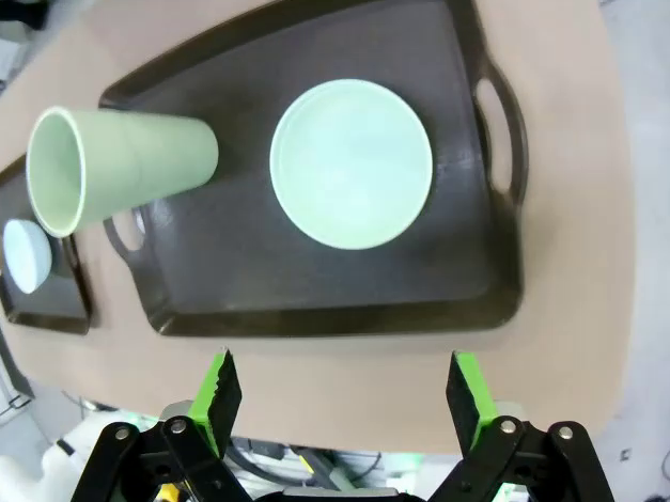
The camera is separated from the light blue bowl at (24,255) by 0.44 meters.
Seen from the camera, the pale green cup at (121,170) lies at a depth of 0.23 meters.
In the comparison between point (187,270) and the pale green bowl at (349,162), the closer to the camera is the pale green bowl at (349,162).
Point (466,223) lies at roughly 0.29 meters from the camera.
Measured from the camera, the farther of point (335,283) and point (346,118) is point (335,283).
